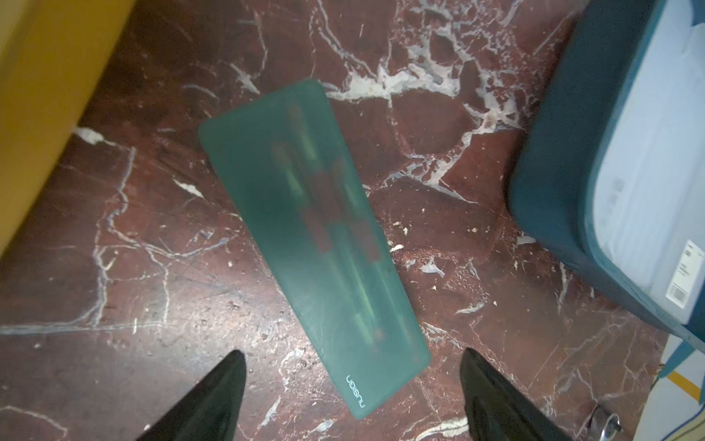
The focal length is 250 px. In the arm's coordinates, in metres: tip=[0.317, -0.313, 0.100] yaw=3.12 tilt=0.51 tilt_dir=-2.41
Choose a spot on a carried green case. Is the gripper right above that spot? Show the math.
Carried green case: pixel (275, 147)
Spot straight below the gripper: (314, 293)
Gap right in the picture ≈ -0.020 m
Gap up in the picture ≈ 0.081 m
Picture right, in the arm's axes = (cos(yaw), sin(yaw)) = (cos(3.12), sin(3.12)) = (-1.000, 0.022)
Picture up, in the arm's axes = (-sin(yaw), cos(yaw)) = (-0.022, -1.000)
Move = gap right · picture right + gap up · picture up = -0.020 · (-1.000, 0.022) + 0.081 · (-0.022, -1.000) = (0.018, -0.081) m
New position = tip + move = (0.317, -0.313) + (0.018, -0.081) = (0.335, -0.394) m
Length of the move = √(0.018² + (-0.081)²) = 0.083 m
Lined up (within 0.02 m)? 0.083 ≥ 0.02, so no
